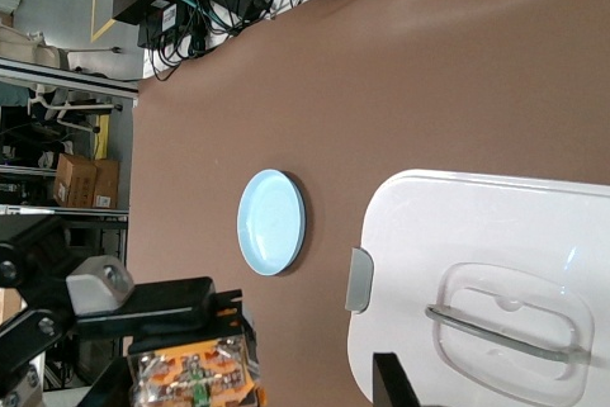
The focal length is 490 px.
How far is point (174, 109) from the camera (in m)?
1.224
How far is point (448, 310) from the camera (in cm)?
42.1
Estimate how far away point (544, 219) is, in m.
0.365
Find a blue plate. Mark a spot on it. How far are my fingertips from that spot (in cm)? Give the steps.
Where the fingertips would meet: pixel (256, 369), depth ≈ 16.4 cm
Blue plate: pixel (273, 208), depth ≈ 86.4 cm
Forward = object depth - fingertip depth = 86.4 - 16.4 = 70.0 cm
Right of the fingertips ≈ -1.6 cm
Down from the fingertips ≈ -2.9 cm
Distance = √(forward² + right² + down²) = √(70.0² + (-1.6)² + (-2.9)²) = 70.1 cm
